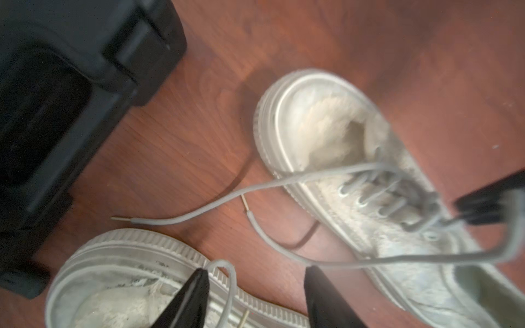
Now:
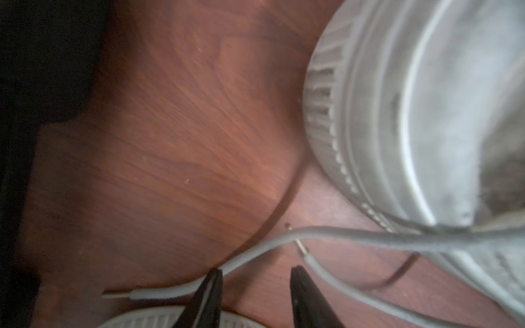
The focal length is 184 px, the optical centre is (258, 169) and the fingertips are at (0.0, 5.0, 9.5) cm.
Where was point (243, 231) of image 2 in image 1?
[213, 190]
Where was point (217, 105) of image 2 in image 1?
[213, 117]
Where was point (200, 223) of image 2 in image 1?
[189, 180]
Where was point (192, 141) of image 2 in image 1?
[197, 132]
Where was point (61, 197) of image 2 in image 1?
[113, 147]
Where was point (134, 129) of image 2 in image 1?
[167, 119]
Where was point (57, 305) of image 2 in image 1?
[76, 221]
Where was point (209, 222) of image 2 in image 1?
[194, 180]
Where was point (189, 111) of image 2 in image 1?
[199, 117]
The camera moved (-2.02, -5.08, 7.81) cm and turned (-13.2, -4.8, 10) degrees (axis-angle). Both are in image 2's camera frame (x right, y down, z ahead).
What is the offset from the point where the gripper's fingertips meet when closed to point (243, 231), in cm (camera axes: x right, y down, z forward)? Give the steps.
Match in image 1: (213, 190)
Lens distortion: small
With the camera's turn undone = (213, 190) rotated by (13.2, 4.8, -10) degrees = (230, 154)
Shift in y = 154 − 231 = -77 px
Pixels from centre = 154 − 169 = -15 px
Depth = (focal length × move down − pixels from centre × move ahead) ÷ shift = (184 × (-5.08) − (-15) × 7.81) ÷ (-77) = (-934.72 − (-117.15)) ÷ (-77) = -817.57 ÷ (-77) = 10.6 cm
Right of the camera ≈ -0.9 cm
Down from the camera ≈ 3.4 cm
Offset = (right, down, depth) − fingertips = (-0.9, 3.4, 10.6) − (0.0, 5.0, 9.5) = (-0.9, -1.6, 1.1) cm
Between the fingers? no
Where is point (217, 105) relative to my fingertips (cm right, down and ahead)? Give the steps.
Match in image 1: (213, 117)
Lens distortion: small, but non-square pixels can throw off triangulation
Estimated depth ≈ 9.0 cm
Right of the camera ≈ -2.0 cm
Down from the camera ≈ -2.9 cm
Offset = (right, down, depth) − fingertips = (-2.0, -2.9, 9.0) − (0.0, 5.0, 9.5) = (-2.0, -7.9, -0.5) cm
Between the fingers? no
